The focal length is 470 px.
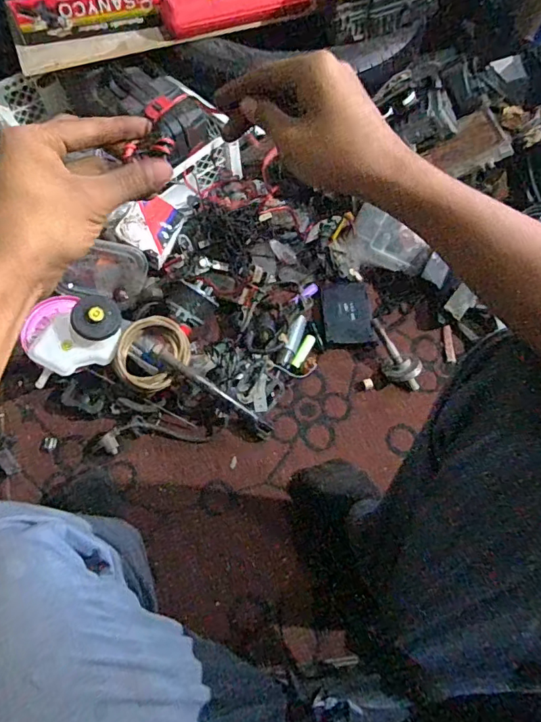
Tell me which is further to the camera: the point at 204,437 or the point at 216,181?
the point at 216,181

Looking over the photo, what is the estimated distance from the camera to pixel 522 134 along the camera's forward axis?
0.83 metres

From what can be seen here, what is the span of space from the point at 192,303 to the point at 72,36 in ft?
1.81

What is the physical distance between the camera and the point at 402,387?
84.6 cm

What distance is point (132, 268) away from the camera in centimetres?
77.3

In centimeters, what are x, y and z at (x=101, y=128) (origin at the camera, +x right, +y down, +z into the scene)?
(-11.2, -15.5, 29.7)

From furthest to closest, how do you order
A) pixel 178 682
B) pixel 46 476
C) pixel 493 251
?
pixel 46 476 → pixel 178 682 → pixel 493 251

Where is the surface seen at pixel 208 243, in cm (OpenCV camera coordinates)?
(-11.0, -21.2, 81.4)

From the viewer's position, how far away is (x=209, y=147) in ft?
2.82

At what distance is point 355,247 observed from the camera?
2.981 ft

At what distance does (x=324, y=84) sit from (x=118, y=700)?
39.5 cm

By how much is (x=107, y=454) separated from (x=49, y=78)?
0.78 m

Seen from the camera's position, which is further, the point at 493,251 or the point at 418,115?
the point at 418,115

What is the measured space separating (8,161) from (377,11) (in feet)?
2.80

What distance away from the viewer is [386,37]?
874 millimetres

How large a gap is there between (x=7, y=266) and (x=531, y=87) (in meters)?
1.07

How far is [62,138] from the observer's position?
0.922 feet

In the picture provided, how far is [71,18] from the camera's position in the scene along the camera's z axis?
0.79 meters

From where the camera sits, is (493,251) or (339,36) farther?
(339,36)

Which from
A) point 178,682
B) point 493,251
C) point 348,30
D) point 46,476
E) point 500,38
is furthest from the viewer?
point 500,38

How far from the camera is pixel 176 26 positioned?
83.6 cm

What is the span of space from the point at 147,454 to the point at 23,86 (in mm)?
787

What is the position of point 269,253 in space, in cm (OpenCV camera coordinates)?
(-0.3, -21.0, 88.8)
